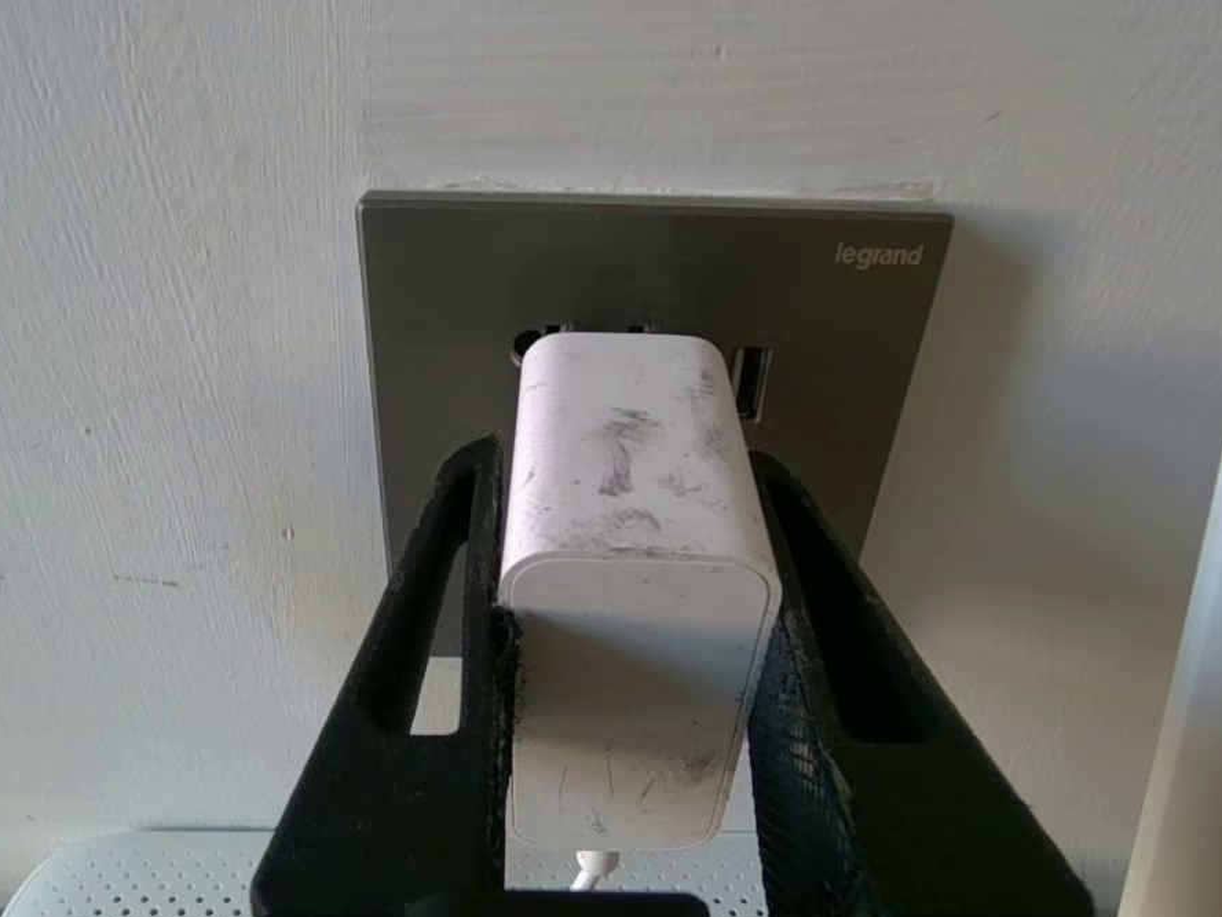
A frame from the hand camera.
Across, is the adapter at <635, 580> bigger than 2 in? no
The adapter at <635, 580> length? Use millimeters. Around 70 mm long.
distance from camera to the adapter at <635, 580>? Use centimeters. That's 9.4 cm.
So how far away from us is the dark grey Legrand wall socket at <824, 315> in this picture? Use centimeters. Estimated at 13.9 cm.
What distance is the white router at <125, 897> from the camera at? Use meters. Around 0.202 m.
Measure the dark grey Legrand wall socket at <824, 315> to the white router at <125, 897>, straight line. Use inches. roughly 7.5 in
